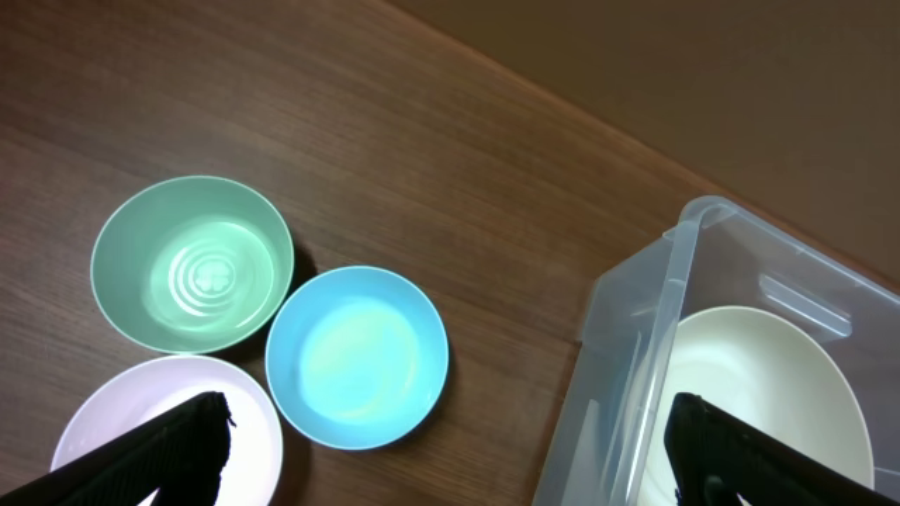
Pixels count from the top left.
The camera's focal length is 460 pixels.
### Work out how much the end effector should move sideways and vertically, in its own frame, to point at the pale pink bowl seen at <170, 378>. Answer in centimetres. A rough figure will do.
left 18cm, down 13cm

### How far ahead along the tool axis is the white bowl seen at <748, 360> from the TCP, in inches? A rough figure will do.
around 9in

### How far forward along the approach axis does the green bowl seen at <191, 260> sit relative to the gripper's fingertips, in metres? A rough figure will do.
around 0.23m

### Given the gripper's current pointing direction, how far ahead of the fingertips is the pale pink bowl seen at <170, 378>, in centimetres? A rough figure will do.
around 15cm

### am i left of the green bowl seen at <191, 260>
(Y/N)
N

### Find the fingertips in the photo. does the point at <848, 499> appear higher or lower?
lower

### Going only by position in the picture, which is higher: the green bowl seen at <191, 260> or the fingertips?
the green bowl seen at <191, 260>

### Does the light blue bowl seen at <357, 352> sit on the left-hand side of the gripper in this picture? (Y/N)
Y

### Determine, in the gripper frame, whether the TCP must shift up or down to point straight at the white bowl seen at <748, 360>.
down

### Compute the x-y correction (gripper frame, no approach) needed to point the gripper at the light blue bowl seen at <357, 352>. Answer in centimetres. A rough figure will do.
left 7cm, down 15cm

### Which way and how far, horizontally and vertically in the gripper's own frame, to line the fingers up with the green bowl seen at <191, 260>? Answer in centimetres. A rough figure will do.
left 19cm, down 8cm

